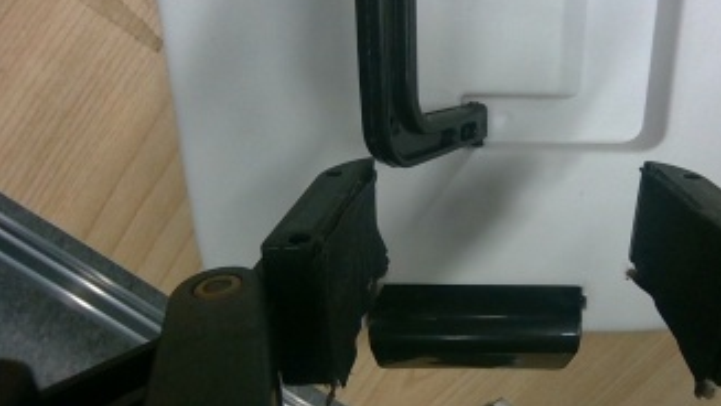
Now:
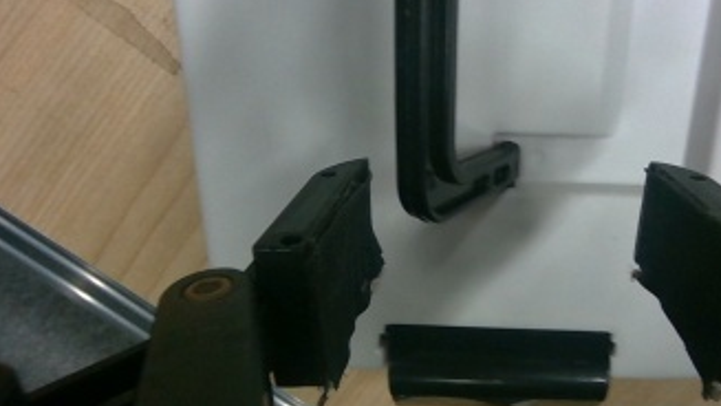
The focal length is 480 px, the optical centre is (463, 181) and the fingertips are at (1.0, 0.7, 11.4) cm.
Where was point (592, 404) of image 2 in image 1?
[566, 358]
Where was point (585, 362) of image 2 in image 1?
[559, 317]
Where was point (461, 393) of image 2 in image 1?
[443, 351]
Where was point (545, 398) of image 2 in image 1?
[523, 352]
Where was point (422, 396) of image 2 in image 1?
[404, 354]
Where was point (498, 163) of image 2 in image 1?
[465, 120]
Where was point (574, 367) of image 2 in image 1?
[549, 321]
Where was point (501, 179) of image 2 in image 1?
[469, 136]
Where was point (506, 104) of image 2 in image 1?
[471, 67]
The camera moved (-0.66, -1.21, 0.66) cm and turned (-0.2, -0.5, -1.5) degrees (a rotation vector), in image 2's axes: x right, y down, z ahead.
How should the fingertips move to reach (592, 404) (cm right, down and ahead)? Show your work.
Same point in image 1: (566, 358)
Lens distortion: small
Without the rotation = (566, 358) rotated by (0.2, 0.5, 1.5) degrees = (566, 359)
Disparity in y = 359 − 404 = -45 px
Pixels from centre = 359 − 181 = 178 px
Depth = (focal length × move down − pixels from centre × move ahead) ÷ disparity = (480 × (-1.21) − 178 × 0.66) ÷ (-45) = (-580.8 − 117.48) ÷ (-45) = -698.28 ÷ (-45) = 15.5 cm
Right of the camera = (x − centre x) × depth ÷ focal length = (592 − 463) × 15.5 ÷ 480 = 4.2 cm
Down from the camera = (y − centre y) × depth ÷ focal length = (404 − 181) × 15.5 ÷ 480 = 7.2 cm
Offset = (right, down, depth) − fingertips = (4.2, 7.2, 15.5) − (1.0, 0.7, 11.4) = (3.2, 6.5, 4.1) cm
Is that point where the fingertips would close? no
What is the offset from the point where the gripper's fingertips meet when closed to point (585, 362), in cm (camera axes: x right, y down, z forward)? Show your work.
Same point in image 1: (559, 317)
Lens distortion: small
Without the rotation = (559, 317) rotated by (0.2, 0.5, 1.5) degrees = (560, 318)
Disparity in y = 318 − 362 = -44 px
Pixels from centre = 318 − 181 = 137 px
Depth = (focal length × move down − pixels from centre × move ahead) ÷ disparity = (480 × (-1.21) − 137 × 0.66) ÷ (-44) = (-580.8 − 90.42) ÷ (-44) = -671.22 ÷ (-44) = 15.3 cm
Right of the camera = (x − centre x) × depth ÷ focal length = (585 − 463) × 15.3 ÷ 480 = 3.9 cm
Down from the camera = (y − centre y) × depth ÷ focal length = (362 − 181) × 15.3 ÷ 480 = 5.8 cm
Offset = (right, down, depth) − fingertips = (3.9, 5.8, 15.3) − (1.0, 0.7, 11.4) = (2.9, 5.1, 3.9) cm
Is that point where the fingertips would close? no
